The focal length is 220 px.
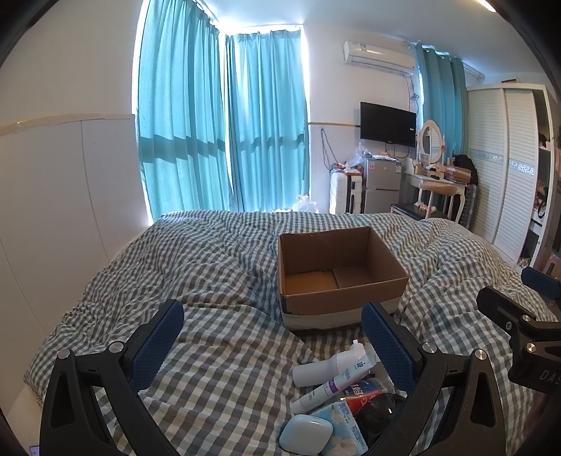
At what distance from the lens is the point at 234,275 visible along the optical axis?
16.97 inches

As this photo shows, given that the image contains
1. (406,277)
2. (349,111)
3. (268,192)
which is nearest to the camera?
(406,277)

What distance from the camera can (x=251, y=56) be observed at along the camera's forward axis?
1.80 meters

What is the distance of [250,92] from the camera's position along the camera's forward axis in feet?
6.58

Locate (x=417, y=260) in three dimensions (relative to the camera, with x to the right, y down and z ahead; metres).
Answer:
(0.375, 0.051, 0.468)

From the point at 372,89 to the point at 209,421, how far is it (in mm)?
2734

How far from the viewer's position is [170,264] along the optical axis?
0.49m

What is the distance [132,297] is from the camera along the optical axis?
1.345 feet

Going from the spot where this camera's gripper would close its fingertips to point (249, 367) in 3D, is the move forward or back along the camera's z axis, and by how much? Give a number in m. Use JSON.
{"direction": "forward", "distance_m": 0.101}

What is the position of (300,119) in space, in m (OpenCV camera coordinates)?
(0.314, -1.366, 2.143)

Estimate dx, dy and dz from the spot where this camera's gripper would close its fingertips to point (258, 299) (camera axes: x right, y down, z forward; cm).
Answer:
(-2.9, 8.6, 30.5)

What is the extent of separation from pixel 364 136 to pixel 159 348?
2.47 metres

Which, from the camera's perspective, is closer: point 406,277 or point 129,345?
point 129,345

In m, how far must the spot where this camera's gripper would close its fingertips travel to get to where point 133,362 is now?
0.09

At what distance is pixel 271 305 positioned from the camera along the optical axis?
41.3 centimetres

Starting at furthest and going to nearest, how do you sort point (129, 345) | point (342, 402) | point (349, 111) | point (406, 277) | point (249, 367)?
point (349, 111)
point (406, 277)
point (249, 367)
point (342, 402)
point (129, 345)

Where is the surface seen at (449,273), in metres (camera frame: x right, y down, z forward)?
(0.406, 0.074, 0.367)

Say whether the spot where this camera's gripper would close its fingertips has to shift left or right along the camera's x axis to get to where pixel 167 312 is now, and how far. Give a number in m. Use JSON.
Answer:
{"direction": "left", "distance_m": 0.048}

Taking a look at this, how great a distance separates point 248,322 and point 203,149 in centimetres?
164.9

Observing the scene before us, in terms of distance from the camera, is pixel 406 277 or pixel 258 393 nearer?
pixel 258 393

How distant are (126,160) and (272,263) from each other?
0.75 metres

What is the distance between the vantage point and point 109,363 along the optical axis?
4.9 centimetres

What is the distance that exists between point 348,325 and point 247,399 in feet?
0.74

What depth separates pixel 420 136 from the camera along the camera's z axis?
6.086 ft

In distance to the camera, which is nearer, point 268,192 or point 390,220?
point 390,220

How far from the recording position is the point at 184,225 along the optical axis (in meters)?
0.67

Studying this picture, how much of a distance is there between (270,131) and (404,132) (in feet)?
5.10
